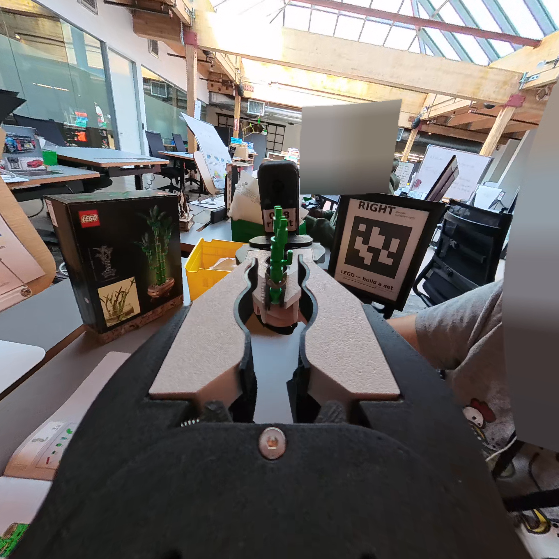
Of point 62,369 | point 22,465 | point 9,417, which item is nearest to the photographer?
point 22,465

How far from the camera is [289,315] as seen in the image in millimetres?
262

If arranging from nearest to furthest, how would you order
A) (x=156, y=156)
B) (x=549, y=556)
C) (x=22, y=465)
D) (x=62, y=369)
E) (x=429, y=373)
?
(x=429, y=373) → (x=549, y=556) → (x=22, y=465) → (x=62, y=369) → (x=156, y=156)

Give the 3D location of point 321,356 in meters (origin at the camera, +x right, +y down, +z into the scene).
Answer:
(0.013, 0.024, 0.073)

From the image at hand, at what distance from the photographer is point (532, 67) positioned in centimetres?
451.1

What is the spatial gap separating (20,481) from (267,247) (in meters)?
0.379

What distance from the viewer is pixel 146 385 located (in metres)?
0.066

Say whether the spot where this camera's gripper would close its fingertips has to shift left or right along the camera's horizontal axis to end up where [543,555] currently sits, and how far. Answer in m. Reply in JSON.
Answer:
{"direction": "right", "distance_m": 0.256}

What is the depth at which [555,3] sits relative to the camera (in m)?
4.127

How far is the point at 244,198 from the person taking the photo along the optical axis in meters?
0.849

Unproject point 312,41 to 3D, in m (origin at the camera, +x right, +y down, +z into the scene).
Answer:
(0.677, -4.882, 4.804)

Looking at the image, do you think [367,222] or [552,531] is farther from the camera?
[367,222]

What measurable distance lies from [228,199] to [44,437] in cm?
108.4

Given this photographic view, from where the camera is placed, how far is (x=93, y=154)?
7.586 ft

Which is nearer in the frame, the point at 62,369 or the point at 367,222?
the point at 62,369

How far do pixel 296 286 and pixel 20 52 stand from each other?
5817 millimetres

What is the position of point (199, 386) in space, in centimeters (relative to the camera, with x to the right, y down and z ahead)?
(-2.2, 3.0, 6.5)

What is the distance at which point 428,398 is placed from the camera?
0.062 metres

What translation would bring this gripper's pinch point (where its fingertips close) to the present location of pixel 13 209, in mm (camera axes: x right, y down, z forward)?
(-394, -89, 195)

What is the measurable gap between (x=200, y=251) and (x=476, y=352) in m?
0.678

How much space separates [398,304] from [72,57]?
6.441 metres

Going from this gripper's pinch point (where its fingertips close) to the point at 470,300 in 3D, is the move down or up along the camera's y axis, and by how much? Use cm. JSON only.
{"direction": "down", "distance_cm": 4.7}

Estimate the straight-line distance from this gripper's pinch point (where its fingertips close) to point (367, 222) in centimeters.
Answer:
57.3

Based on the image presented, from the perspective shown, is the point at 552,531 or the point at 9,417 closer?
the point at 552,531

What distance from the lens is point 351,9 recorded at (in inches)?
177.06

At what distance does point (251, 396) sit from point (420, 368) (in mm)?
381

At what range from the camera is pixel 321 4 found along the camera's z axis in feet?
14.672
